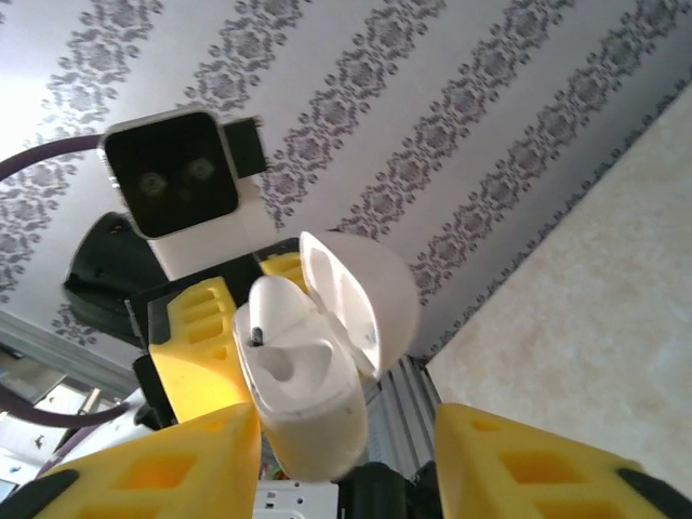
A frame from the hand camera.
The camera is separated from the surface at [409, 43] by 54.7 centimetres.
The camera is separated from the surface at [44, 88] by 52.4 centimetres.
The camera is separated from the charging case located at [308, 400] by 7.8 centimetres.
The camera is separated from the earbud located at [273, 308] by 9.1 centimetres.
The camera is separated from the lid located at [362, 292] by 7.7 centimetres.
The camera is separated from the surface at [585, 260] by 52.6 centimetres.
